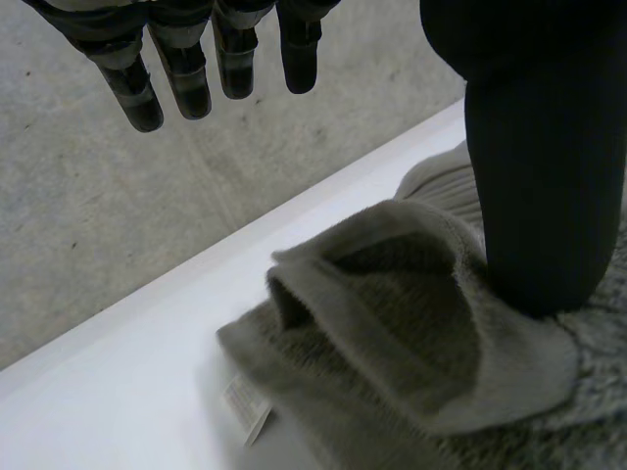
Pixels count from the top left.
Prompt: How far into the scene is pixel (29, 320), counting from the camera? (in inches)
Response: 20.2 inches

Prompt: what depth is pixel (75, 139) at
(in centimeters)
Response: 52.2 centimeters

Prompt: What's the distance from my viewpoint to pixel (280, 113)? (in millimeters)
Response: 648 millimeters

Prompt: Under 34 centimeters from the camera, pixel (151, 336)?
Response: No

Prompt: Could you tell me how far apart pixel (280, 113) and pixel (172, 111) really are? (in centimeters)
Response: 17.3 centimeters

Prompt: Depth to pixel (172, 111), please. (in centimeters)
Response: 57.3 centimeters

